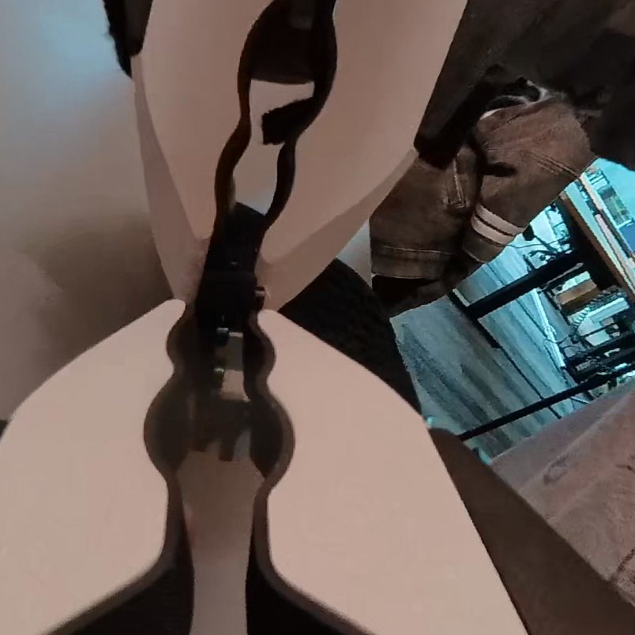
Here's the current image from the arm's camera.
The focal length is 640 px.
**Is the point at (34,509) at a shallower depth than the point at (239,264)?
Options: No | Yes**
Yes

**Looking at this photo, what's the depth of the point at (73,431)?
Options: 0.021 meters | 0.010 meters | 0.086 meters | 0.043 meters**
0.086 meters

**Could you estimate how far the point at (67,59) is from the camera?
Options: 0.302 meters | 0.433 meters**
0.302 meters

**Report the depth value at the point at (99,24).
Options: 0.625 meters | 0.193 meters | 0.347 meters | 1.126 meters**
0.347 meters

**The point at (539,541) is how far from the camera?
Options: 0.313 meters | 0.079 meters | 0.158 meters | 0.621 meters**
0.079 meters

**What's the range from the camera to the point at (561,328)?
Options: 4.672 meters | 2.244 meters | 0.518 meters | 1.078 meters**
4.672 meters

